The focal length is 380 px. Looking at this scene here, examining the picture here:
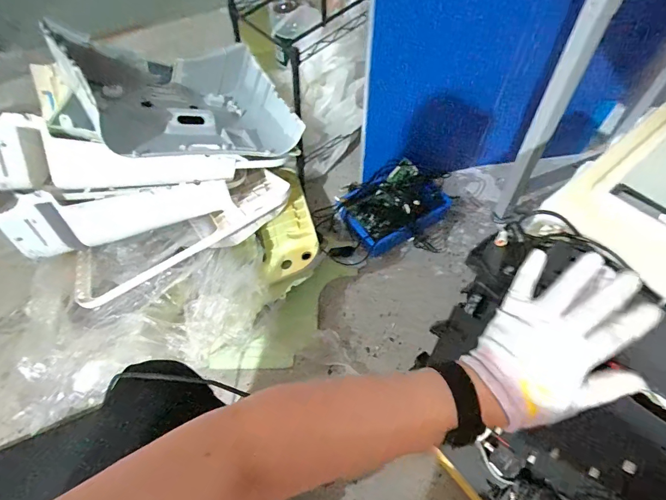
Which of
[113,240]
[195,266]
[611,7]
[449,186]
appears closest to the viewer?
[611,7]

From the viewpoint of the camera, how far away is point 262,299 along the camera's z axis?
3.065 ft

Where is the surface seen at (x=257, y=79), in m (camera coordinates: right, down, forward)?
(-0.210, -0.475, 1.061)

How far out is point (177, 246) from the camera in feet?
3.271

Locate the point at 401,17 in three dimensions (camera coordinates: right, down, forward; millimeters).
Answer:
(164, -560, 920)

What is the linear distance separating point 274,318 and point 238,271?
151 mm

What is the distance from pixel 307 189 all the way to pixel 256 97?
334 mm

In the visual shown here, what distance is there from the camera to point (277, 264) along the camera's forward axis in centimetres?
97.8

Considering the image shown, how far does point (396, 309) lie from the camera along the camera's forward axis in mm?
1075

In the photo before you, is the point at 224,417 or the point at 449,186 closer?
the point at 224,417

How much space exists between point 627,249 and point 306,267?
2.210 ft

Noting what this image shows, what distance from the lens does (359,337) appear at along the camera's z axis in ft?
3.341

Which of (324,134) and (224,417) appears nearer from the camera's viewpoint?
(224,417)

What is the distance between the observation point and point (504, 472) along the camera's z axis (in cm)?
64.9

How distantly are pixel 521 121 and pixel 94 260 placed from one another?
50.74 inches

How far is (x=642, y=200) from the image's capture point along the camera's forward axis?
0.668 m

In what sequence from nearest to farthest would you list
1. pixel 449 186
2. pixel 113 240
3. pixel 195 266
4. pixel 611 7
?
1. pixel 611 7
2. pixel 195 266
3. pixel 113 240
4. pixel 449 186

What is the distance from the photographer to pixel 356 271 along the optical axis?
3.598 ft

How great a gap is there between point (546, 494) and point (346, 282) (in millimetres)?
642

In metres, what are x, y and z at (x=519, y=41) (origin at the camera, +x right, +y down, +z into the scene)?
(0.493, -0.552, 1.009)

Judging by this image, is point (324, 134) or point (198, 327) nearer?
point (198, 327)

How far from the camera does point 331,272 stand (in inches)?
42.57

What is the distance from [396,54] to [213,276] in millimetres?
728
